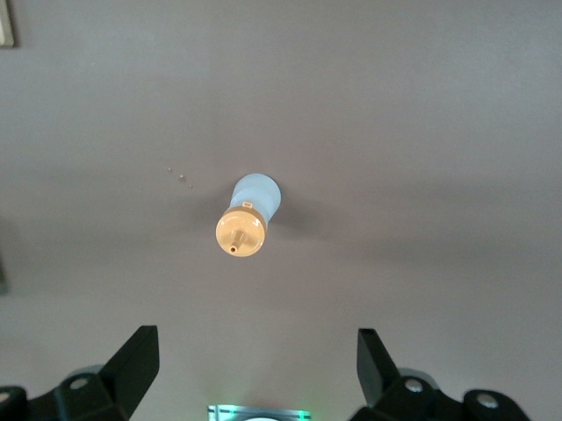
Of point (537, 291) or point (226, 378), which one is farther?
point (226, 378)

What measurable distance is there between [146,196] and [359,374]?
45.7 centimetres

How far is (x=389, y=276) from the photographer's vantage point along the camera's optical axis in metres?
0.543

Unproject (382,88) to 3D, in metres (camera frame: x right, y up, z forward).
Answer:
(0.134, 0.168, 0.458)

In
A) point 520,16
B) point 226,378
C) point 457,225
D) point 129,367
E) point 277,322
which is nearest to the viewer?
point 129,367

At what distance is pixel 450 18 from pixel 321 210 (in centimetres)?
30.1

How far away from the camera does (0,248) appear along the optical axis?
55.9cm

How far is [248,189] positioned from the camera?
443 millimetres

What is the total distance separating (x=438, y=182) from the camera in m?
0.494

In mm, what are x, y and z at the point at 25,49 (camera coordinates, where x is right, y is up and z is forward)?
(-353, 224, 463)

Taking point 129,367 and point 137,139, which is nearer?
point 129,367

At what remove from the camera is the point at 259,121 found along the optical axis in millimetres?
478

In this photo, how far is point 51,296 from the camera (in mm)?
583

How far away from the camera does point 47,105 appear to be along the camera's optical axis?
0.485 meters

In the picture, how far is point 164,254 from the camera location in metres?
0.549

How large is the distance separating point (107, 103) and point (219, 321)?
0.386 metres

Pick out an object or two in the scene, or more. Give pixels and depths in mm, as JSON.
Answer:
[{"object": "bottle", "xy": [247, 216], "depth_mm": 354}]

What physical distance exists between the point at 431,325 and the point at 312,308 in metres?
0.203
